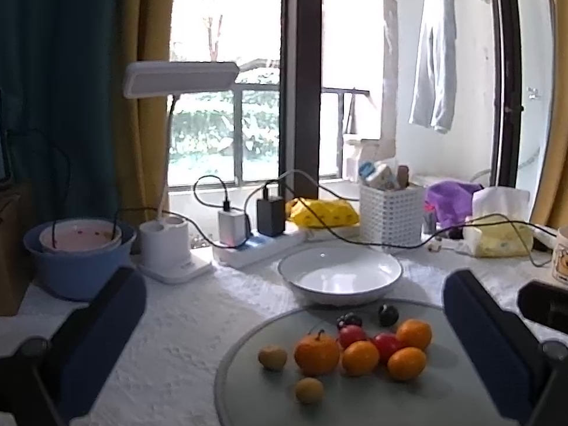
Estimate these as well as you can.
Input: When you look at this picture and think about how far things are from the camera, which would you say is nearer, the blue bowl or the white basket?
Output: the blue bowl
Input: How wide must the gripper open to fit around the white basket?
Output: about 11.7 cm
Input: I'm wondering how far the white plate near <330, 275> is from the blue bowl near <71, 275>.
Output: about 36.6 cm
Input: Give me the depth of the white plate near <330, 275>.
Output: about 52.3 cm
